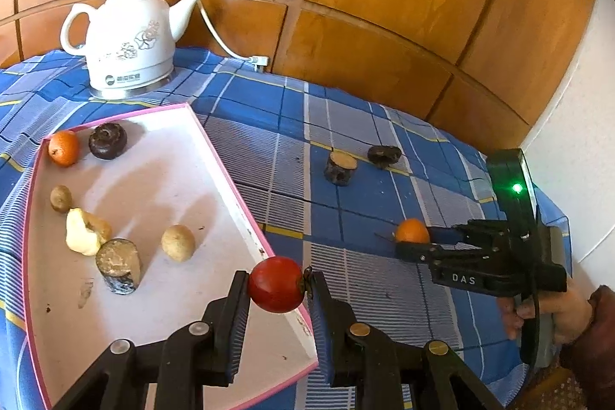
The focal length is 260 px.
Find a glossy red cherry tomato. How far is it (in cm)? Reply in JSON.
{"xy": [275, 281], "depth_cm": 10.6}
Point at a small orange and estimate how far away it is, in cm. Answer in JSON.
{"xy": [64, 146], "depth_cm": 20.0}
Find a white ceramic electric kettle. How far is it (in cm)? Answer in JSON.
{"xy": [128, 49], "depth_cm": 27.0}
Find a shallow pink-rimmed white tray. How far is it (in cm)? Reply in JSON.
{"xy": [169, 176], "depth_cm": 24.4}
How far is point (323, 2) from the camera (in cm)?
37.6
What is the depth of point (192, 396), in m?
0.048
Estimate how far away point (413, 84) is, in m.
0.485
